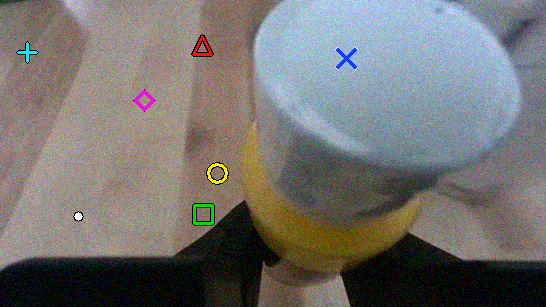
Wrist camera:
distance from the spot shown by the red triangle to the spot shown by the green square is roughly 15.9 centimetres
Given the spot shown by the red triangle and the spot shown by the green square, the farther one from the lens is the spot shown by the red triangle.
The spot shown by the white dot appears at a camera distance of 15.3 centimetres.
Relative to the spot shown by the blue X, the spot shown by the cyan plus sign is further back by 18.4 centimetres.
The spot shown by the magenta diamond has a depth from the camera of 20.4 centimetres.
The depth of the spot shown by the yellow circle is 17.3 centimetres.
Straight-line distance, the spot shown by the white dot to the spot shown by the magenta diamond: 9.2 centimetres.
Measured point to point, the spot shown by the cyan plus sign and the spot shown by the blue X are 29.0 centimetres apart.
